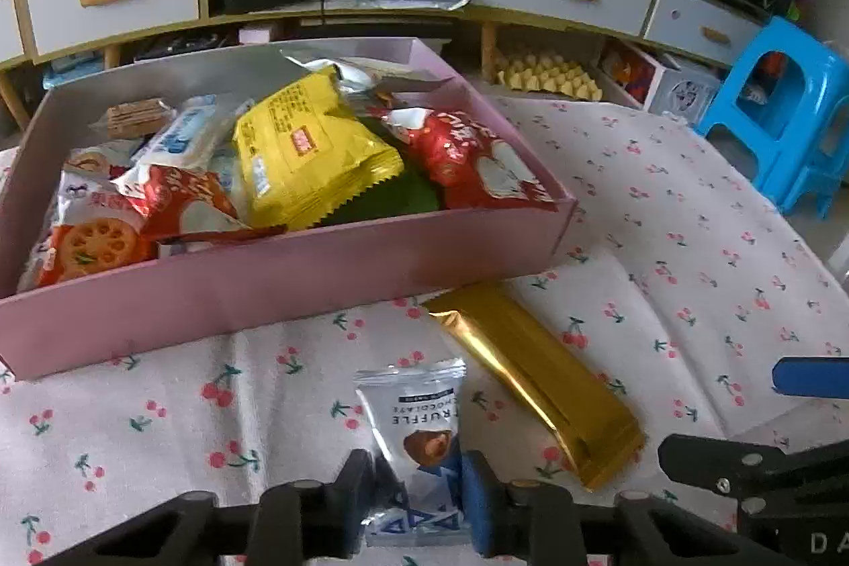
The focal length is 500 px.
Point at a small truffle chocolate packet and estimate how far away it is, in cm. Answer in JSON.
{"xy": [410, 404], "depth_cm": 14.5}
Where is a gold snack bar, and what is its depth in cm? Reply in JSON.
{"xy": [596, 431], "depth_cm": 17.7}
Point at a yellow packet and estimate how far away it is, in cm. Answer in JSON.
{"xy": [305, 149], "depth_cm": 17.3}
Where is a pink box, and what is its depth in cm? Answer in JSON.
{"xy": [92, 319], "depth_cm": 15.0}
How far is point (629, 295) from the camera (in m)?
0.23
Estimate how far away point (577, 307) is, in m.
0.23
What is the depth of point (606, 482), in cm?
17.0
